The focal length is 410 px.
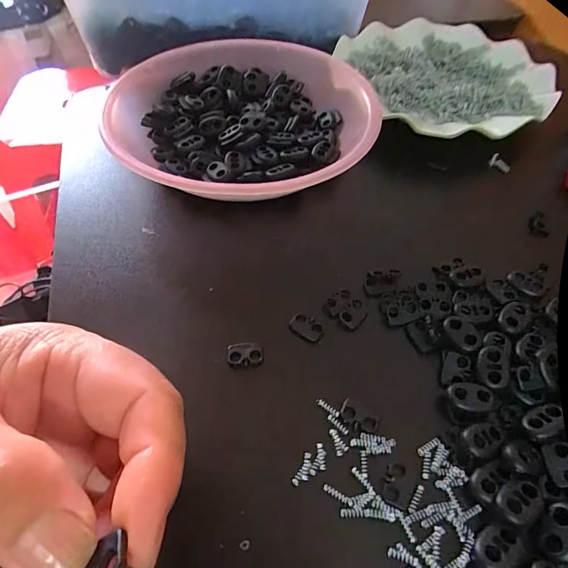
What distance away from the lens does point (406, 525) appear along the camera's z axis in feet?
0.542

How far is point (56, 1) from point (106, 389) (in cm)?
156.1

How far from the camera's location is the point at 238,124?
30.0 centimetres

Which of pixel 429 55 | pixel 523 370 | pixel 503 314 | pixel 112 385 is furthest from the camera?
pixel 429 55

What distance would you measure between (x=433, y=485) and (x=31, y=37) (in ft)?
4.917

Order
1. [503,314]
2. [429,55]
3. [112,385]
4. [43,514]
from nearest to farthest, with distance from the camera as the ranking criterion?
[43,514]
[112,385]
[503,314]
[429,55]

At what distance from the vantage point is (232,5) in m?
0.461

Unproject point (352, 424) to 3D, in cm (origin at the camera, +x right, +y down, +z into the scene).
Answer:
(3.1, 6.4, 18.8)

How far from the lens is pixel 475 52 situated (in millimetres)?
389

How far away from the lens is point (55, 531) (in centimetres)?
9.5

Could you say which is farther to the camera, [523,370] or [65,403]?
[523,370]

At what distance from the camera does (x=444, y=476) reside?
0.176 meters

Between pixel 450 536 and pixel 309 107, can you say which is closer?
pixel 450 536

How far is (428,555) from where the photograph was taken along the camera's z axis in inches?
6.25

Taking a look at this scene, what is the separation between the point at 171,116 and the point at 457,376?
0.263 m

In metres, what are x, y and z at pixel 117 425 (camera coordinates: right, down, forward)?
(-0.048, 0.040, 0.116)

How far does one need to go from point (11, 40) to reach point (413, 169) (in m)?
1.332

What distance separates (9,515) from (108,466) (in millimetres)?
34

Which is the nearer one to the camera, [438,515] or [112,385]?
[112,385]

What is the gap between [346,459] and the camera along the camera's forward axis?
180 millimetres

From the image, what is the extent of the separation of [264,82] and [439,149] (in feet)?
0.486

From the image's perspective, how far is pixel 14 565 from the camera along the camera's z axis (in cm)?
9.2

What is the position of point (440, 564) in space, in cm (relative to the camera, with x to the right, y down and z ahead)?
(6.0, 10.7, 15.7)
